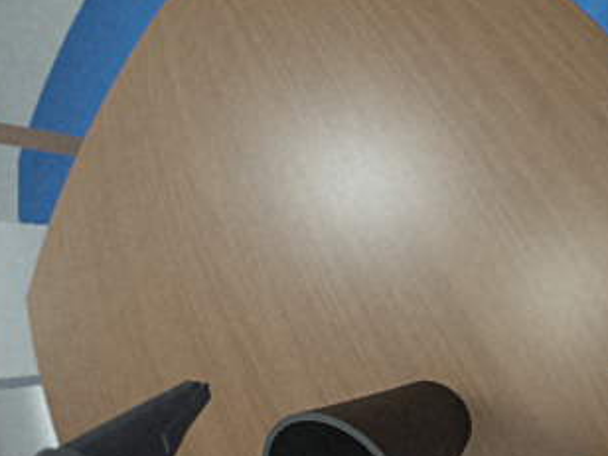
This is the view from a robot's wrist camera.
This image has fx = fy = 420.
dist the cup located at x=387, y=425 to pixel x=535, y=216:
11.3cm
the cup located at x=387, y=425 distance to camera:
13.3cm
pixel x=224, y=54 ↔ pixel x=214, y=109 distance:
5.0cm
